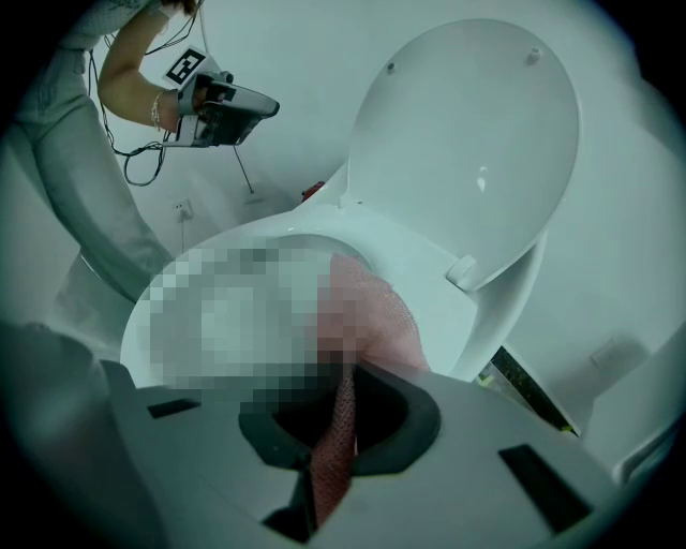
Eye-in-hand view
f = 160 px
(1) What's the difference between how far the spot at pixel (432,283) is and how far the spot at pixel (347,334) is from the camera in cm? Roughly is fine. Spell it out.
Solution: Four centimetres.
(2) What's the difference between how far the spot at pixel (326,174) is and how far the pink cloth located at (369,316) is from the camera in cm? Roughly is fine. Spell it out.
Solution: Sixty-three centimetres.
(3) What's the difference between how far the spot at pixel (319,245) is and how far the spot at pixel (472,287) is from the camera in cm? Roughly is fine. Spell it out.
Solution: Fifteen centimetres.
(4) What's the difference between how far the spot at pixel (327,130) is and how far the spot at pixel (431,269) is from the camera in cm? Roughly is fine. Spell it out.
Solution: Forty-five centimetres.
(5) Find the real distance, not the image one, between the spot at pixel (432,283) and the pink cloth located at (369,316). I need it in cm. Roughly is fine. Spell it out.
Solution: Eight centimetres.
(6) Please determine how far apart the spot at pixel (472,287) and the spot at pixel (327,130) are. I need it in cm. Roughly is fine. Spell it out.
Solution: Eighty-seven centimetres.
